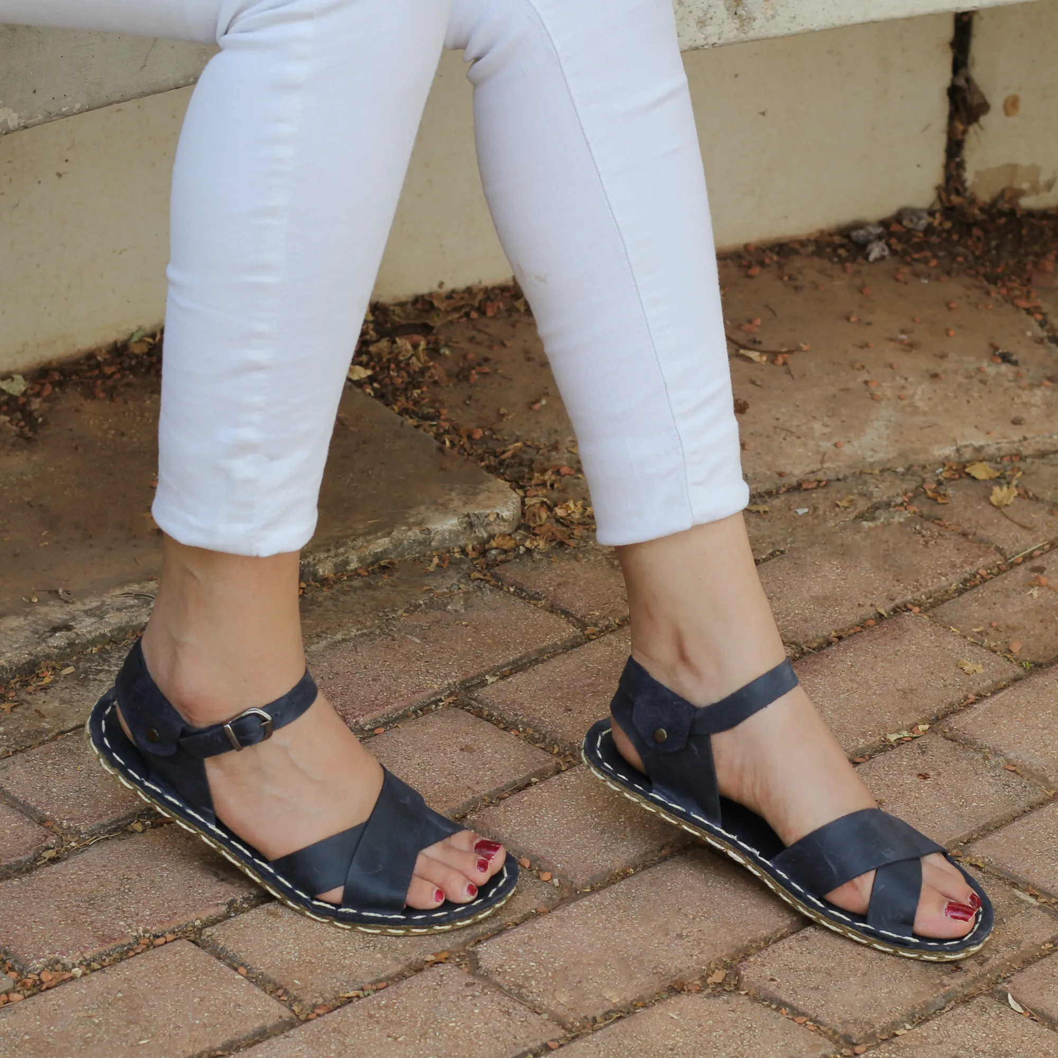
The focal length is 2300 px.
Ignore everything else; how wide is the navy blue leather sandal at pixel column 309, row 866 in mm? Digits only.
=> 103
the depth at the navy blue leather sandal at pixel column 309, row 866 in mm? Digits only.
=> 1183
